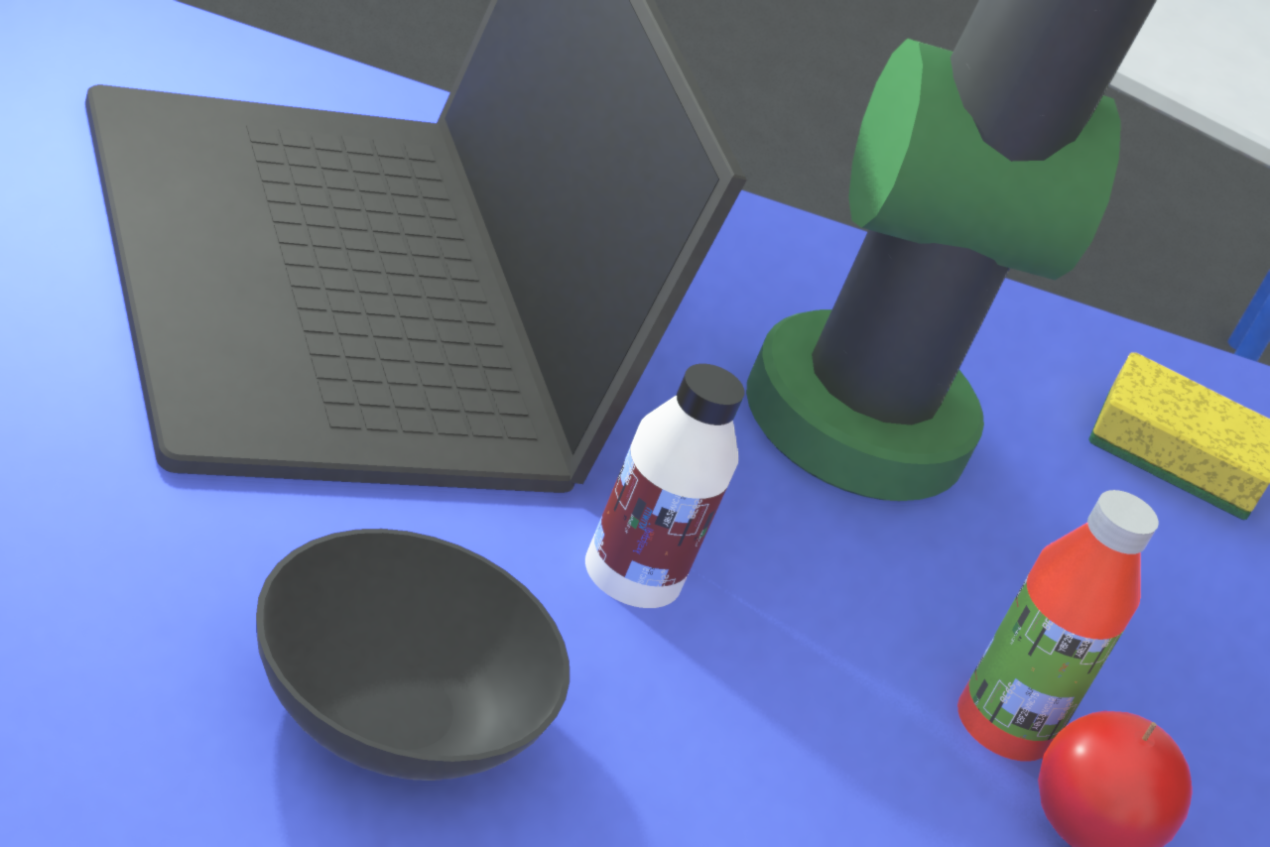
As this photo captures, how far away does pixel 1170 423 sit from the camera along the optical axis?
143.8 centimetres

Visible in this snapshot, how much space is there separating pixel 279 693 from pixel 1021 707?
372 mm

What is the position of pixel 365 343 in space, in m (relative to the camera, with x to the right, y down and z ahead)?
(-0.141, -0.042, 1.285)

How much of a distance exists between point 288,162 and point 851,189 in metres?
0.33

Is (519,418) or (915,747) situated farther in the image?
(519,418)

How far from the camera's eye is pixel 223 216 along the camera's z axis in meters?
1.33

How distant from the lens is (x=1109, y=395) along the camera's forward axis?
4.830 ft

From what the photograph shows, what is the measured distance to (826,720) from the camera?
1.19 meters

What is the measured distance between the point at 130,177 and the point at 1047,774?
584mm

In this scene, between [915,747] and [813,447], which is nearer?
[915,747]

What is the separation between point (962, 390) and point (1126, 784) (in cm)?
31.9

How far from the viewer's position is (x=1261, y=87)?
114.42 inches

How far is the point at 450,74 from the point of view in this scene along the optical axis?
3.26 m

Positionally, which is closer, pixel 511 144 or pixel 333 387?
pixel 333 387

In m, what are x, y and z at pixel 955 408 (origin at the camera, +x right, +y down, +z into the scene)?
(0.180, -0.009, 1.374)

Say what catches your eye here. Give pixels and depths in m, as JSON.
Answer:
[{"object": "laptop", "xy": [418, 258], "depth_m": 1.360}]

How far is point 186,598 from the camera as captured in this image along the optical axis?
1.12 m

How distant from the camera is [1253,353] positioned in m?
2.93
